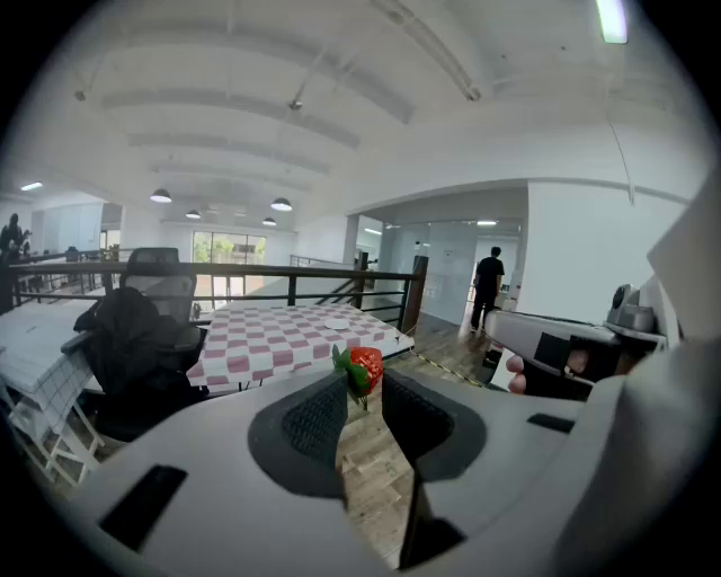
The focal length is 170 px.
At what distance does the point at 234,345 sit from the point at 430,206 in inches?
131.93

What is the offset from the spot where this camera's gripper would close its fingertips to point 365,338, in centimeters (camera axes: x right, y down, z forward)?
(0.9, 22.4, 78.6)

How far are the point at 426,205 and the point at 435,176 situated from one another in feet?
3.103

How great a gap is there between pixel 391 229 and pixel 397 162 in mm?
2682

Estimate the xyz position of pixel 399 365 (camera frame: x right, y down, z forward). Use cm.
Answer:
(42.9, 91.4, 185.7)

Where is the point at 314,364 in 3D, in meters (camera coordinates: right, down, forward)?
(-0.214, 0.349, 0.715)

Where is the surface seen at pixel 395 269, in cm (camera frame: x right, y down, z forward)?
(100.7, -52.3, 504.5)

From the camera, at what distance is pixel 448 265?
3.762 meters

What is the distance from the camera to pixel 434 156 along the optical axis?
1900 mm

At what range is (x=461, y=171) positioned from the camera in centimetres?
165.3

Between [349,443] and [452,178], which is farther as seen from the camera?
[452,178]

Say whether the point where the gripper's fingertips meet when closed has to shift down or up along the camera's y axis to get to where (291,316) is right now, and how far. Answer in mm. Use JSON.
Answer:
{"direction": "down", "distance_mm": 130}

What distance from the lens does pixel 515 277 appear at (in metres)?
2.241

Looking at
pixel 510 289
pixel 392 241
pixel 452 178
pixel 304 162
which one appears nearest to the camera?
pixel 452 178

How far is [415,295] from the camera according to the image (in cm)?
224.1

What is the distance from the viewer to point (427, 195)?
2.158 metres

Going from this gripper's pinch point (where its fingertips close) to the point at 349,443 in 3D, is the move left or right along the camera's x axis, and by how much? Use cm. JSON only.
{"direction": "left", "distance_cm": 9.1}

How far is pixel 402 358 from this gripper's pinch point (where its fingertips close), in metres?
2.126

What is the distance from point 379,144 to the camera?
2750 mm

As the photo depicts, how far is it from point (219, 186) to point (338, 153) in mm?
3918

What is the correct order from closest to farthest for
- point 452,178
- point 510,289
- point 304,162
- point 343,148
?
point 452,178 < point 510,289 < point 343,148 < point 304,162

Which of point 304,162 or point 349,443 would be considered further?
point 304,162

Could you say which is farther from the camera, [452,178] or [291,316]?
[452,178]

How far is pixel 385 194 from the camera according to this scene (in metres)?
2.632

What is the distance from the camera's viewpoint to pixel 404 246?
15.778ft

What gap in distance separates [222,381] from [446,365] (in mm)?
2205

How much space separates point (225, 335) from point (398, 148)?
3342 millimetres
